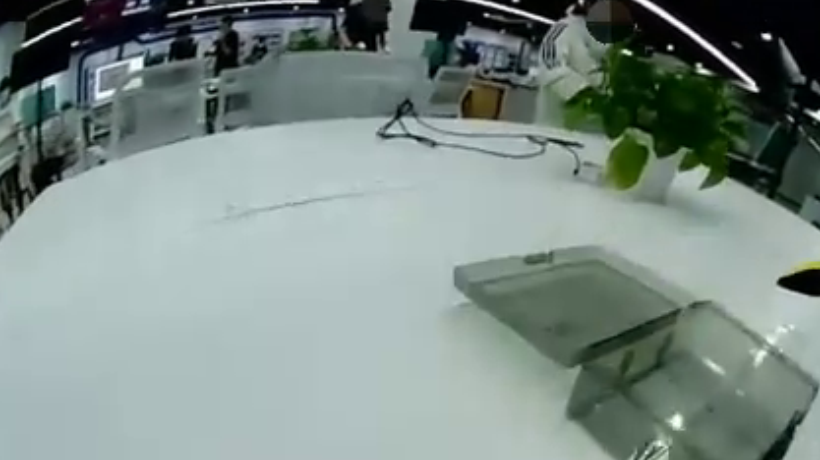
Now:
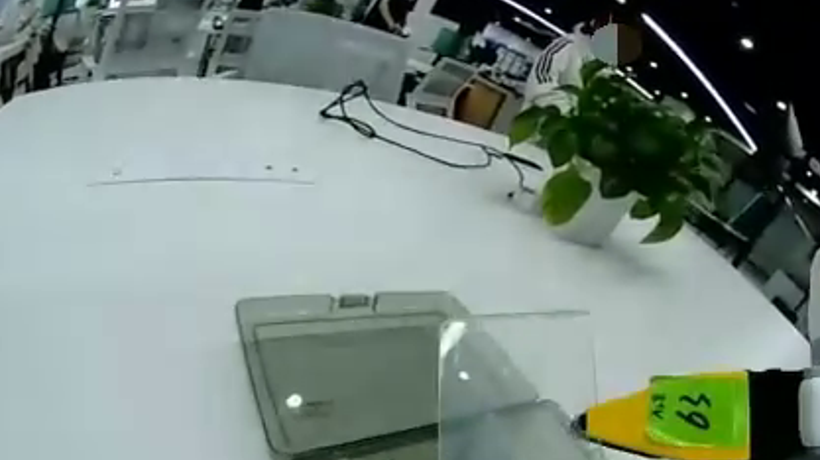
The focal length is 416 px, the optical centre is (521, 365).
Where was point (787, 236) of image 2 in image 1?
[808, 162]
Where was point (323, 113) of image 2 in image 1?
[380, 134]
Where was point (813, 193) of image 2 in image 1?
[819, 113]
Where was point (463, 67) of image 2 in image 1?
[460, 72]
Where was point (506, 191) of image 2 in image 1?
[570, 169]
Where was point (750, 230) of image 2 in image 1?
[774, 162]
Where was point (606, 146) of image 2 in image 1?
[650, 113]
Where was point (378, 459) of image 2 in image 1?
[620, 353]
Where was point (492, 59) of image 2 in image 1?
[476, 59]
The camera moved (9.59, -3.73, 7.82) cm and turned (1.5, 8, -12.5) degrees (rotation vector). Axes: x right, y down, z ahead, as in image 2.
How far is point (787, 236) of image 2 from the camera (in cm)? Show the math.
Same point in image 1: (808, 162)
Lens distortion: too large to triangulate
Depth by eye: about 428.0 cm
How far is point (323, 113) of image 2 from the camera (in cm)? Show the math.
Same point in image 1: (380, 134)
Lens distortion: too large to triangulate
Depth by eye: about 60.8 cm
